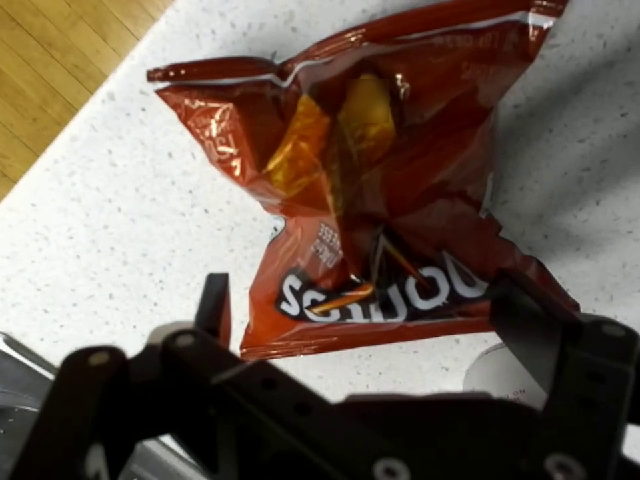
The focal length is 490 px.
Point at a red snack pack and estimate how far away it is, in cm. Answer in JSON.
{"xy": [343, 131], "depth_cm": 14.9}
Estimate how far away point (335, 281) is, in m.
0.156
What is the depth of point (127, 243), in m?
0.238
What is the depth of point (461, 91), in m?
0.158
